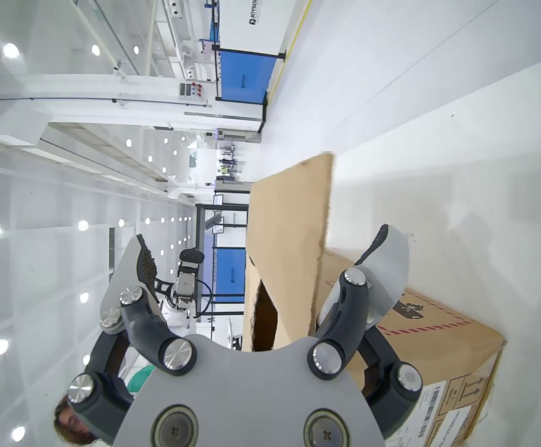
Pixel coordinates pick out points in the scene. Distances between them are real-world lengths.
> How much is the distance from pixel (31, 183) to pixel (127, 292)? Reply in plain English.
A straight line from pixel (31, 183) to pixel (127, 292) would be 433.3 centimetres long.
> Determine whether pixel (464, 260) or pixel (127, 292) is closer to the camera. Reply in plain English.
Looking at pixel (464, 260) and pixel (127, 292), what sits nearer the lens is pixel (127, 292).
> How far does pixel (36, 296) sit from pixel (464, 260)? Reply in plain English.
The estimated distance from pixel (36, 296) to pixel (464, 260) is 439.9 centimetres.
> Please report the distance between the lens and pixel (36, 296). Reply in plain English.
In this image, the depth of pixel (36, 296) is roughly 276.0 centimetres.
> which one is more distant pixel (31, 183) or pixel (104, 342)
Reply in plain English.
Seen from the camera, of pixel (31, 183) and pixel (104, 342) the further one is pixel (31, 183).
> What's the camera depth reading for pixel (389, 169)? Reply in plain English.
The camera is separated from pixel (389, 169) by 24.3 centimetres.
> Camera-to-pixel (56, 82) range? Reply in plain English.
The depth of pixel (56, 82) is 275.1 centimetres.
